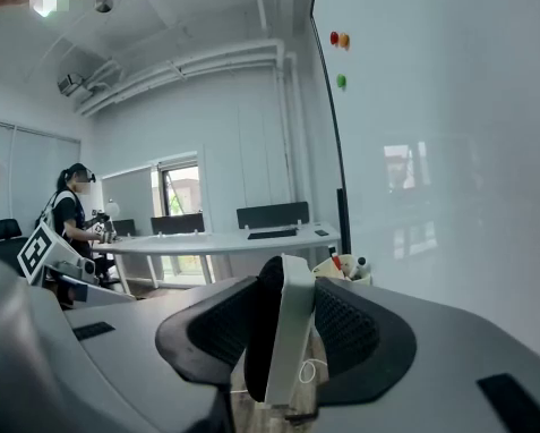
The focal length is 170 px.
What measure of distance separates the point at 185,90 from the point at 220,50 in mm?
793

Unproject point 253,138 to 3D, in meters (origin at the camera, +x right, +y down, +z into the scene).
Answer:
(-0.214, -0.902, 1.879)

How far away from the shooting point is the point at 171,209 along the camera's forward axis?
93.69 inches

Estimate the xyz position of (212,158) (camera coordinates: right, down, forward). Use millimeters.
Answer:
(-712, -690, 1967)

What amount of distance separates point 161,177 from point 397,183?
2769mm

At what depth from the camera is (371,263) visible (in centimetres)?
28.5

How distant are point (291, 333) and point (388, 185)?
0.693 feet

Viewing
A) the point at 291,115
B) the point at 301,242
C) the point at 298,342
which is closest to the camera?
the point at 298,342

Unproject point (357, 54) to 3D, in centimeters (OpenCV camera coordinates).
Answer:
(13.5, -25.8, 18.0)

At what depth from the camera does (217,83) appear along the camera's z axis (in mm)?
1814

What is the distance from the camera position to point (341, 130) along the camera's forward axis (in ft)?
1.098

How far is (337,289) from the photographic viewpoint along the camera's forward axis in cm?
8.8

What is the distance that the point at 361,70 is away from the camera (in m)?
0.185

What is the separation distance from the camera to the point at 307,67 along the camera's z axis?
166.6cm

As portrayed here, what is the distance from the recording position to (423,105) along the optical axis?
0.102m

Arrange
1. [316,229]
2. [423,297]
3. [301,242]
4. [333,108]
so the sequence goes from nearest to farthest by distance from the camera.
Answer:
[423,297]
[333,108]
[301,242]
[316,229]

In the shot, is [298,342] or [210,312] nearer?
[210,312]

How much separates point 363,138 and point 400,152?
99 millimetres

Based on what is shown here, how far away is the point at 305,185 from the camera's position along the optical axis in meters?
1.842

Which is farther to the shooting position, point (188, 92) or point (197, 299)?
point (188, 92)

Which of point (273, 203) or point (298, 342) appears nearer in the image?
point (298, 342)

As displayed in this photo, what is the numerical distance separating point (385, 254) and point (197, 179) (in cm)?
239.9

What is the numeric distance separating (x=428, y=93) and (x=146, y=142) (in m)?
2.888
